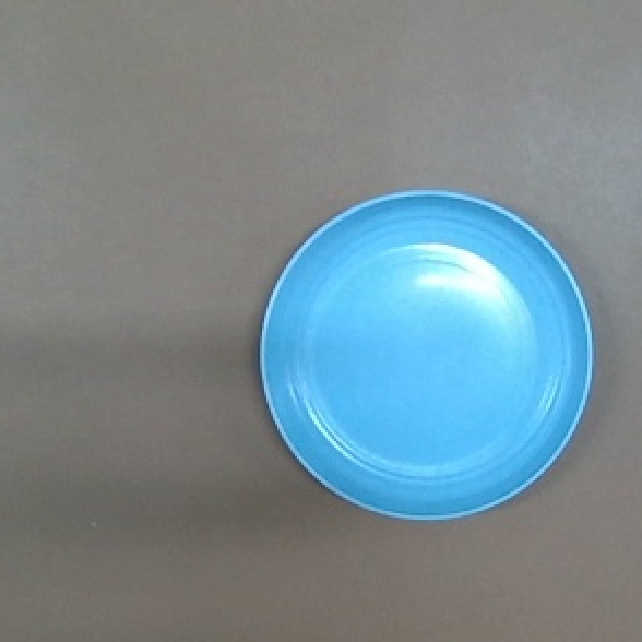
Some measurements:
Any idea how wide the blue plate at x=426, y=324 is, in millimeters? Width-wise, the blue plate at x=426, y=324 comes in at 196 millimeters.
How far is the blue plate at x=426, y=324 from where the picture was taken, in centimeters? Looking through the camera, the blue plate at x=426, y=324 is about 51.7 centimeters away.
